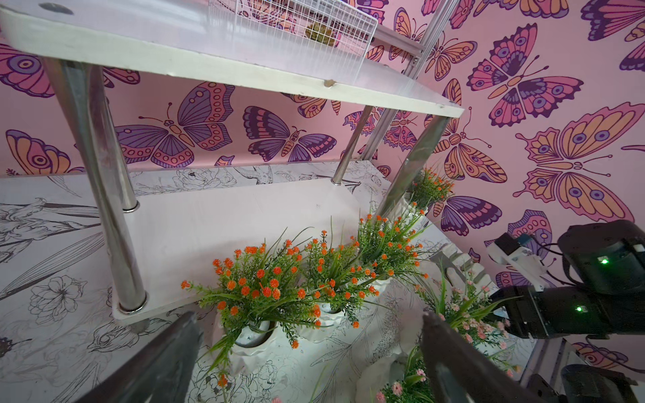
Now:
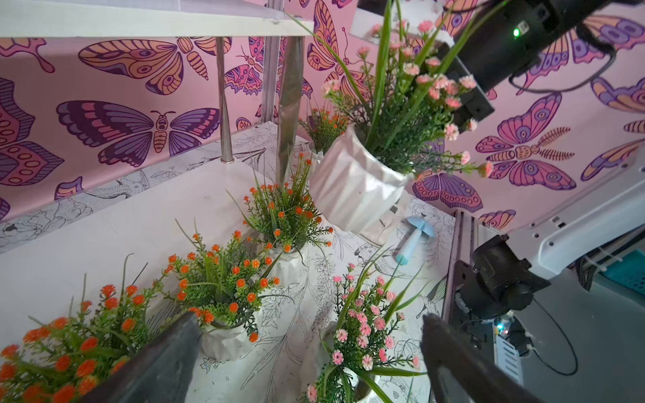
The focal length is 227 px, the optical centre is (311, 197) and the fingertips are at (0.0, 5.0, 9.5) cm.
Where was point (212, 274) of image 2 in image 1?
[335, 264]
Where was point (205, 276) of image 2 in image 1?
[331, 263]
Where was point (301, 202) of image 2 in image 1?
[402, 241]
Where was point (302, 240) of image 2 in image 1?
[398, 272]
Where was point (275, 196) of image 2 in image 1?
[384, 228]
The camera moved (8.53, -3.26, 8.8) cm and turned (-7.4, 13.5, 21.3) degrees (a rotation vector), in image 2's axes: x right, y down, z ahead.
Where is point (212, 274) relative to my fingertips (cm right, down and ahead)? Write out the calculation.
Same point in image 1: (335, 264)
Lens distortion: small
Corrected for the turn = (335, 264) rotated by (7.4, -13.5, -21.3) degrees = (299, 230)
Disparity in x = 299 - 212 = 87 px
Pixels from centre = 299 - 311 = -12 px
Depth = (focal length × move right - pixels from centre × move ahead) / disparity = (227 × 8.53 - (-12) × 8.8) / 87 = (1936.31 - (-105.6)) / 87 = 2041.91 / 87 = 23.5 cm
Right of the camera ≈ -10.3 cm
Down from the camera ≈ 7.6 cm
From the fingertips = (right, down, depth) - fingertips = (-10.3, 7.6, 23.5) - (0.0, 5.0, 9.5) = (-10.3, 2.6, 14.0) cm
Between the fingers? no
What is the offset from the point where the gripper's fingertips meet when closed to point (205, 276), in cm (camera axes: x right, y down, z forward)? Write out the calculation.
Same point in image 1: (331, 263)
Lens distortion: small
Corrected for the turn = (331, 263) rotated by (7.4, -13.5, -21.3) degrees = (295, 231)
Disparity in x = 295 - 205 = 90 px
Pixels from centre = 295 - 311 = -16 px
Depth = (focal length × move right - pixels from centre × move ahead) / disparity = (227 × 8.53 - (-16) × 8.8) / 90 = (1936.31 - (-140.8)) / 90 = 2077.11 / 90 = 23.1 cm
Right of the camera ≈ -10.8 cm
Down from the camera ≈ 7.6 cm
From the fingertips = (right, down, depth) - fingertips = (-10.8, 7.6, 23.1) - (0.0, 5.0, 9.5) = (-10.8, 2.6, 13.6) cm
Between the fingers? no
